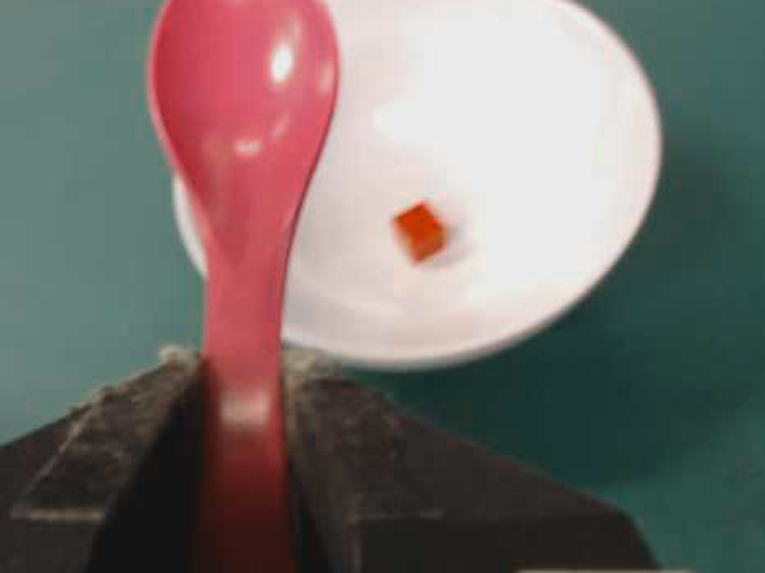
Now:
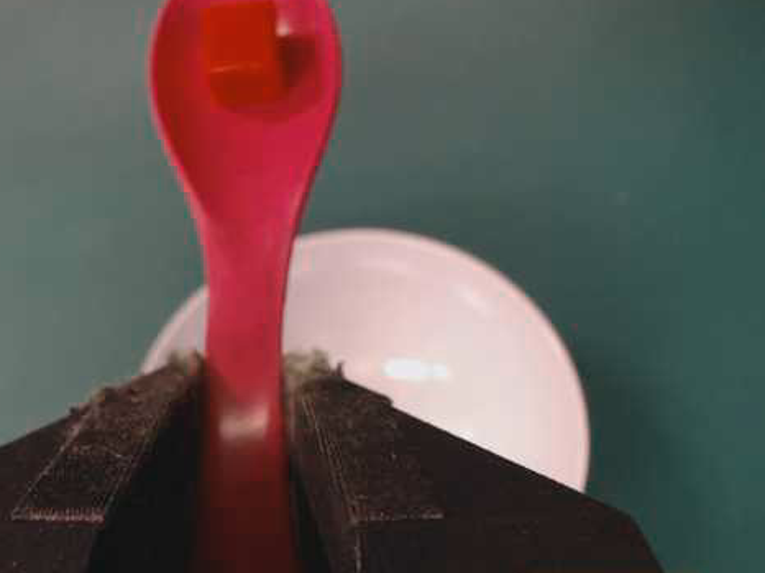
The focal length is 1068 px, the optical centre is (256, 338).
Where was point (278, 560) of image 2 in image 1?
moved
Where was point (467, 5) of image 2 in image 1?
out of view
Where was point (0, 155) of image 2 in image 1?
out of view
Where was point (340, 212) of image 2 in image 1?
hidden
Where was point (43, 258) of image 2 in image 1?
[87, 60]
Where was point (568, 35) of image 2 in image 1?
out of view
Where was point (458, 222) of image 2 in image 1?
hidden
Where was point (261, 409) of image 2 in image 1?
moved
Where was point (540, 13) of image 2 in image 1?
out of view
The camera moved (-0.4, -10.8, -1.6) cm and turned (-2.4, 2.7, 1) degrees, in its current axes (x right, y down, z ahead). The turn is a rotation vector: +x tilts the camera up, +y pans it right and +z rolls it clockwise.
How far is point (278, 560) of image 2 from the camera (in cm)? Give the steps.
Match in image 1: it moved, so can't triangulate
Depth ≈ 14.8 cm
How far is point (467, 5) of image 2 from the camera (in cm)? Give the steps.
Match in image 1: out of view, so can't triangulate
Depth ≈ 51.9 cm
